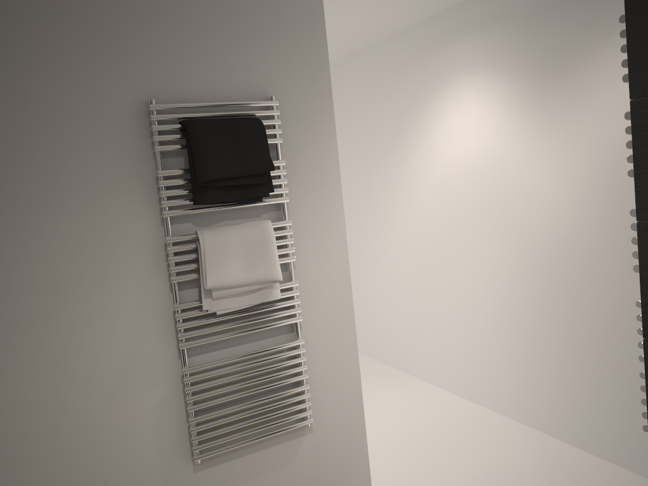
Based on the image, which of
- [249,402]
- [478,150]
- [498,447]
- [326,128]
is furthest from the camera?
[478,150]

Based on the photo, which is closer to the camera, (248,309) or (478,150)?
(248,309)

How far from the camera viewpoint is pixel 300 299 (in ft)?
7.23

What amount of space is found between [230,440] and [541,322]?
6.26 ft

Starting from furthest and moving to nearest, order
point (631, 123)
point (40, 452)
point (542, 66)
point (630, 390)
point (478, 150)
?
1. point (478, 150)
2. point (542, 66)
3. point (630, 390)
4. point (40, 452)
5. point (631, 123)

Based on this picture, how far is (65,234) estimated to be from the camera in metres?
1.80

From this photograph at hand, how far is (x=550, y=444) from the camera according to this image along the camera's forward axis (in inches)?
121

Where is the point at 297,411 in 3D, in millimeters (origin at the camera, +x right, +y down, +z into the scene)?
(-104, 738, 2212)

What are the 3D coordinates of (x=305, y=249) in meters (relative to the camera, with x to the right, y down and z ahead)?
(-0.07, 0.10, 2.21)

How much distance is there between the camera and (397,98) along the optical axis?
4022 millimetres

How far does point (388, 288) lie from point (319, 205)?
2.35 m

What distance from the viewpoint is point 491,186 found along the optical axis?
3.32 meters

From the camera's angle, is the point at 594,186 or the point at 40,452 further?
the point at 594,186

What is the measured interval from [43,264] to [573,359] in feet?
8.45

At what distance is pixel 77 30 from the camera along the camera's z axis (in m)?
1.80

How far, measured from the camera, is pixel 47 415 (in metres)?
1.79

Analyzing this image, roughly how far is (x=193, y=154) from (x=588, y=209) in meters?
1.96

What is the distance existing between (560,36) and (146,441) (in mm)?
2593

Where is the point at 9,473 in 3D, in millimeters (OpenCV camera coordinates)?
(-980, 777, 1749)

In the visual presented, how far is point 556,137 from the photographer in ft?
9.44

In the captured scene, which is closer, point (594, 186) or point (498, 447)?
point (594, 186)

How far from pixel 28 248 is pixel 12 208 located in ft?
0.43

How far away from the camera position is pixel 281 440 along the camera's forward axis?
2.18 meters
